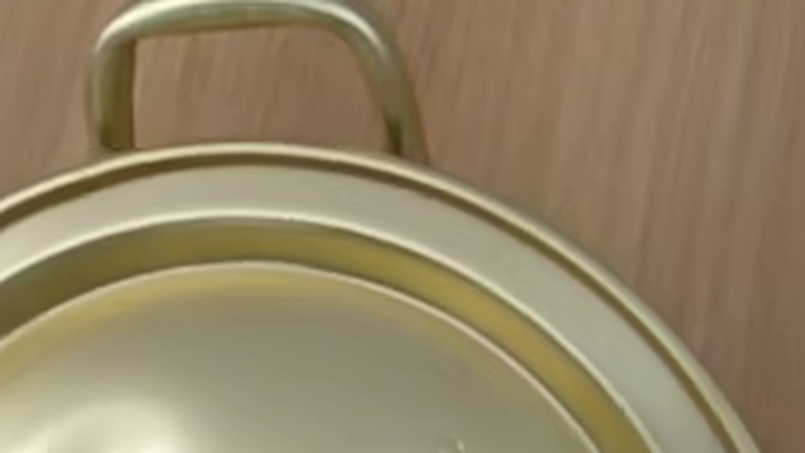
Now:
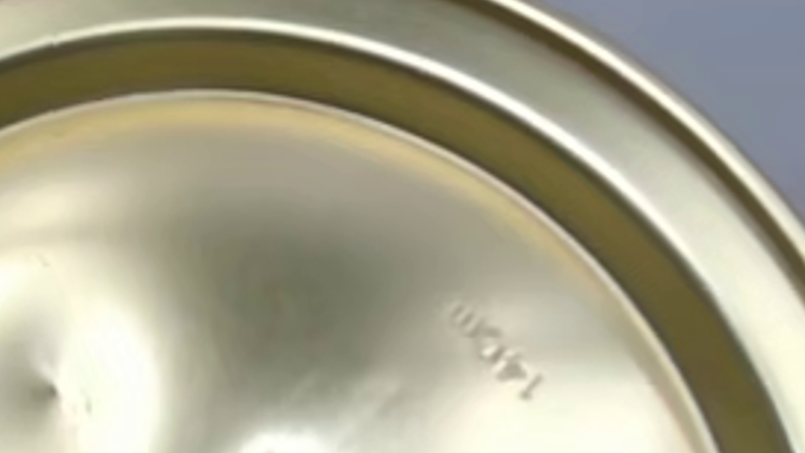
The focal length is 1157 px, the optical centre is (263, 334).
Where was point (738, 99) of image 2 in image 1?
out of view
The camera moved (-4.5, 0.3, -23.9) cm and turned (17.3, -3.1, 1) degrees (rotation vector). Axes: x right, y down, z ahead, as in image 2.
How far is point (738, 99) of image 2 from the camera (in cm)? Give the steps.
Match in image 1: out of view, so can't triangulate
Depth ≈ 41.3 cm
